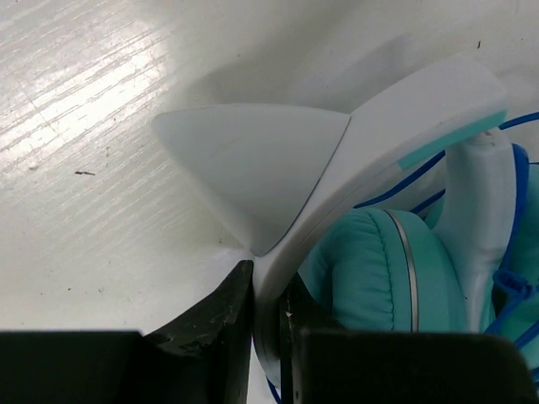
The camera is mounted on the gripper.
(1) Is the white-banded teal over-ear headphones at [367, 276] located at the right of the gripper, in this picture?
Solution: yep
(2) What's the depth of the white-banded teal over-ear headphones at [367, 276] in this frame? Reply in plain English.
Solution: From the lens, the white-banded teal over-ear headphones at [367, 276] is about 4.1 inches away.
